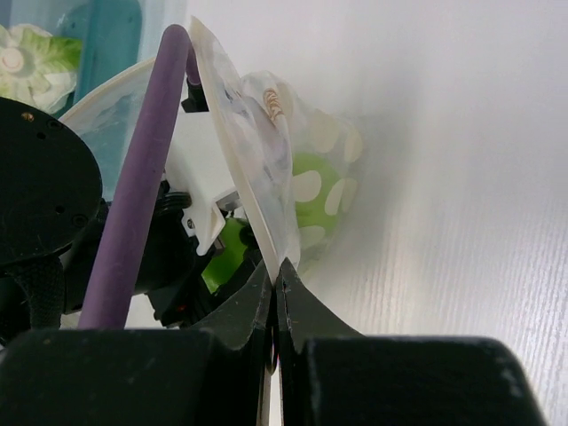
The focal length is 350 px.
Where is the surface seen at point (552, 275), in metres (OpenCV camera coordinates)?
(0.190, 0.042, 0.243)

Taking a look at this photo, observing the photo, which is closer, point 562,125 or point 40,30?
point 562,125

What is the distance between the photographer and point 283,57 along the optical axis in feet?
1.152

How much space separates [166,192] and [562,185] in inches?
10.49

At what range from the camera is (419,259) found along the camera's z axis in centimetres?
28.4

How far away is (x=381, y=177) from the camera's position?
0.301 metres

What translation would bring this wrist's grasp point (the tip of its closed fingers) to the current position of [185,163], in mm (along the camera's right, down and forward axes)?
(-46, -47, 28)

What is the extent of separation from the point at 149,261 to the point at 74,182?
82 mm

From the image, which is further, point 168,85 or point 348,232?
point 348,232

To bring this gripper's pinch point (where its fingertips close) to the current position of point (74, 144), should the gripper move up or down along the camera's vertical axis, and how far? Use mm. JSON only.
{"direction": "up", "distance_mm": 44}

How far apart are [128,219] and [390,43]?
28.9cm

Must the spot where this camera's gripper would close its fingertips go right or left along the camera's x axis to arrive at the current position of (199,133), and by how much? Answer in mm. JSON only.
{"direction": "left", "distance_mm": 36}

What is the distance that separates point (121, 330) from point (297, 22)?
0.374 meters

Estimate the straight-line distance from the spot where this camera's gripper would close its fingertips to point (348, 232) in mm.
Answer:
175

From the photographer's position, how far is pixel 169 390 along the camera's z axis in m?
0.030

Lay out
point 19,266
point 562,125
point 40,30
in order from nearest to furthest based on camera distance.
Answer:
point 19,266, point 562,125, point 40,30

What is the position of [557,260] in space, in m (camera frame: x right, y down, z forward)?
(0.193, 0.031, 0.242)

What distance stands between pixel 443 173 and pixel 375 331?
0.144m

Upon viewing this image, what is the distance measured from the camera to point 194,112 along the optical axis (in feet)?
0.530

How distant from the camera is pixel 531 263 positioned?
0.817 ft

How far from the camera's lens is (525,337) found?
24.9 cm

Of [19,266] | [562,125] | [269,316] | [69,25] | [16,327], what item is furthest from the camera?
[69,25]

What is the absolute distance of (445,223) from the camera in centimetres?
27.6

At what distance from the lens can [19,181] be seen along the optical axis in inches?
4.08

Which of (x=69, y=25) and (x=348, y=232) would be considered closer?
(x=348, y=232)

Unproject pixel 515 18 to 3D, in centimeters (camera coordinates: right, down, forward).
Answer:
(17.4, -14.9, 25.9)

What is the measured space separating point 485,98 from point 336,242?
0.166 meters
